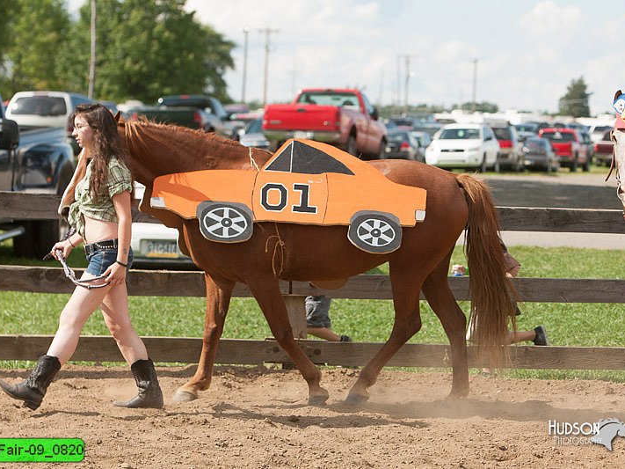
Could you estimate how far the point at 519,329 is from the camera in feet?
28.8

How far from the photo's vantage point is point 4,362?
23.8 ft

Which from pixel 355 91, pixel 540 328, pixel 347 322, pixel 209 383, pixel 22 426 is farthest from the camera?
pixel 355 91

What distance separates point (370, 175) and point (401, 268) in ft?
2.13

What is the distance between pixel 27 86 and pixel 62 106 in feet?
142

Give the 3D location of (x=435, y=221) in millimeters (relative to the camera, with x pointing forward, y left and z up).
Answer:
(6090, -803, 86)

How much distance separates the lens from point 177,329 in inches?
345

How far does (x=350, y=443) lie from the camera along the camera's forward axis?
516cm

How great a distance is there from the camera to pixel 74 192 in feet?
19.1

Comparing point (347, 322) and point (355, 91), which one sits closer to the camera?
point (347, 322)

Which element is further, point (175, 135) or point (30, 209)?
point (30, 209)

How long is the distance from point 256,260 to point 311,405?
1055 mm

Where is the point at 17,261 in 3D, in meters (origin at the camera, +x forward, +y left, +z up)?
(12.66, 4.04, -0.37)

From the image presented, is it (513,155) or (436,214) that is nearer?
(436,214)

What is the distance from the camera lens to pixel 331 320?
9.43m

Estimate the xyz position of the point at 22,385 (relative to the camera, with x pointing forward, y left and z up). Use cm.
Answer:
(546, 171, -89)

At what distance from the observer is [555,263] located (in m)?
13.2

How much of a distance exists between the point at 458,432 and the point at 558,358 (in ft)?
5.95

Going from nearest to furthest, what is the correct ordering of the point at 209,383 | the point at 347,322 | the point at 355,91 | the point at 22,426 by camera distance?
1. the point at 22,426
2. the point at 209,383
3. the point at 347,322
4. the point at 355,91

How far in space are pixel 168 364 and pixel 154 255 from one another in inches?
145

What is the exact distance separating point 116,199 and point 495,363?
2.80 meters

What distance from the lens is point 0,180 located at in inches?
459

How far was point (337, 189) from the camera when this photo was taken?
5.96 metres
